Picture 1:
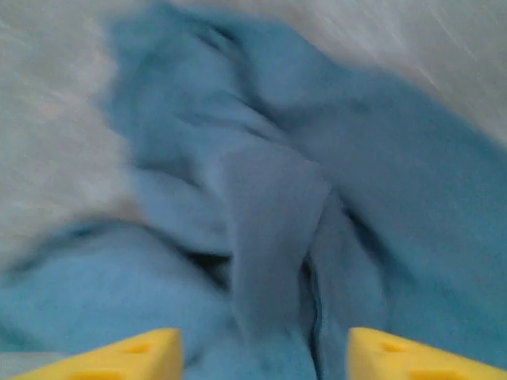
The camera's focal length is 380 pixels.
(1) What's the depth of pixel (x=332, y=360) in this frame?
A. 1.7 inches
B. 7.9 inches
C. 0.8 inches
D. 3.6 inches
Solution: B
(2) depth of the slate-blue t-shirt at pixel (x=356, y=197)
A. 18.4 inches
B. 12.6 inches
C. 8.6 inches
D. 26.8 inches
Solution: C
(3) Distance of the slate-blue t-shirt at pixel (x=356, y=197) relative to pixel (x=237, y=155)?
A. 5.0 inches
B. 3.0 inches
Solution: B
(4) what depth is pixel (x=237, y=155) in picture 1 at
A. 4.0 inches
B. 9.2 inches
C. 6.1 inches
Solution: B
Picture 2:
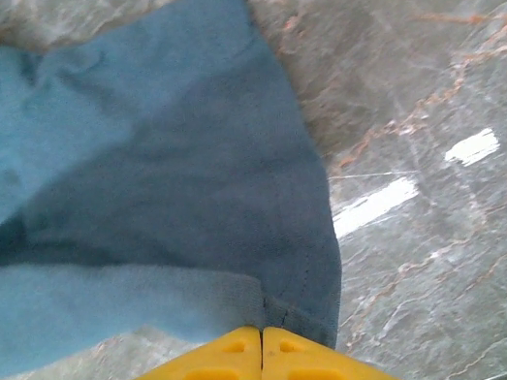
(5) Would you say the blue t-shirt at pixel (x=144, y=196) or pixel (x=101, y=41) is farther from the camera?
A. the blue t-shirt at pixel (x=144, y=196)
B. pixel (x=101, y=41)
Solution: A
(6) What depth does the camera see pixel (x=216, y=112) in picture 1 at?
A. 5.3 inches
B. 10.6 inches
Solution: B
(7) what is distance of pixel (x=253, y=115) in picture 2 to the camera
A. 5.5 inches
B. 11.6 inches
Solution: A
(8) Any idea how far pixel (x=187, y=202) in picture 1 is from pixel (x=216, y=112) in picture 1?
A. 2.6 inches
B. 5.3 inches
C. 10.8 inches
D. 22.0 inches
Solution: A
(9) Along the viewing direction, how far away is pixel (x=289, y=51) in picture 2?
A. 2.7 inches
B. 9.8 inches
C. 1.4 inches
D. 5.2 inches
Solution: D
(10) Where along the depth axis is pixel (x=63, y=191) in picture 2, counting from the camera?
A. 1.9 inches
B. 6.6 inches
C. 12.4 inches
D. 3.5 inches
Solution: B
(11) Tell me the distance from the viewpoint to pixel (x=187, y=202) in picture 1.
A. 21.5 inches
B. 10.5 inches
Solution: B
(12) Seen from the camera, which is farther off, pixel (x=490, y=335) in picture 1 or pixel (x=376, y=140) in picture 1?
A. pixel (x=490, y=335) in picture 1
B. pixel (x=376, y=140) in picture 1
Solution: B
